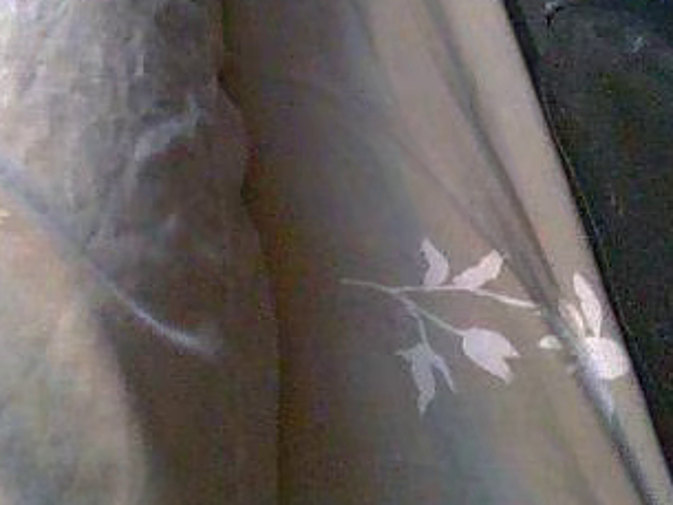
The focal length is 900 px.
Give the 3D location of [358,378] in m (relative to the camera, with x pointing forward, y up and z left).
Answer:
(0.354, -0.048, -0.008)

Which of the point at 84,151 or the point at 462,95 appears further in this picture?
the point at 462,95

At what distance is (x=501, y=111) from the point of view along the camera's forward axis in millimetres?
434

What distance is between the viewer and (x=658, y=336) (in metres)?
0.088

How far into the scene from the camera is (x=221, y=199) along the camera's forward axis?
0.302m

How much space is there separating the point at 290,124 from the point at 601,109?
333mm

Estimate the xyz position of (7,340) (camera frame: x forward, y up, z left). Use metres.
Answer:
(0.208, -0.021, 0.078)

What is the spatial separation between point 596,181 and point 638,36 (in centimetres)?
1.8

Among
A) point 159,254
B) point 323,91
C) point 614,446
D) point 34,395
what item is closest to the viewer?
point 34,395

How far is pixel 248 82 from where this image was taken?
16.75 inches

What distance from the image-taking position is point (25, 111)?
0.254 meters

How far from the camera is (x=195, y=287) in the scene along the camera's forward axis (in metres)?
0.261

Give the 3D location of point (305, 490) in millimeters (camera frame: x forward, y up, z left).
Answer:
(328, -84, 12)

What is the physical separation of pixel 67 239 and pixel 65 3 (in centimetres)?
10.0

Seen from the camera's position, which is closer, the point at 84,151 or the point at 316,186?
the point at 84,151

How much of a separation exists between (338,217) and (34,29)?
0.536ft

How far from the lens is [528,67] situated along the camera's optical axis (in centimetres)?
43.9

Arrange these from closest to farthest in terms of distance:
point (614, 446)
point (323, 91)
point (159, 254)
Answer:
point (159, 254)
point (614, 446)
point (323, 91)

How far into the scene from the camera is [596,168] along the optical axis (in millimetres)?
94

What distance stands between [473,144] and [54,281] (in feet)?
0.822

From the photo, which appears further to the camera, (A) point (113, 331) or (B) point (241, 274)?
(B) point (241, 274)

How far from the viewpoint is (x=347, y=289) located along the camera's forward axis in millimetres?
374

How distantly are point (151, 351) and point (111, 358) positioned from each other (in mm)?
14
